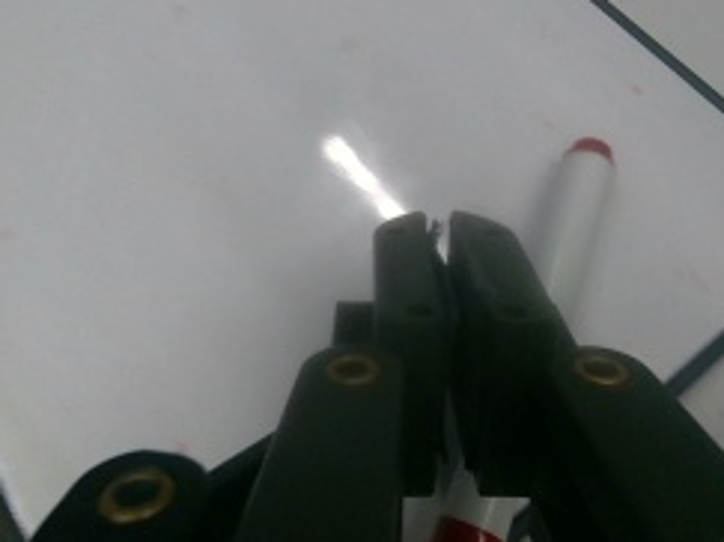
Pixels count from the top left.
- Depth reading at the red marker at column 567, row 212 in cm? Roughly is fine.
- Around 13 centimetres
- From this vantage point, how far off is pixel column 588, row 198 in cm? Roughly is fine.
- Around 13 centimetres
- Depth reading at pixel column 552, row 206 in cm? Roughly is fine.
- Around 13 centimetres
- What is the depth value of pixel column 153, row 406 in cm? Roughly is fine.
- Around 11 centimetres
- Pixel column 171, row 28 closer than 10 centimetres to the lens?
- No
- How far does the camera sit from pixel column 493, row 129 in cm? Roughly is fine.
- Around 14 centimetres
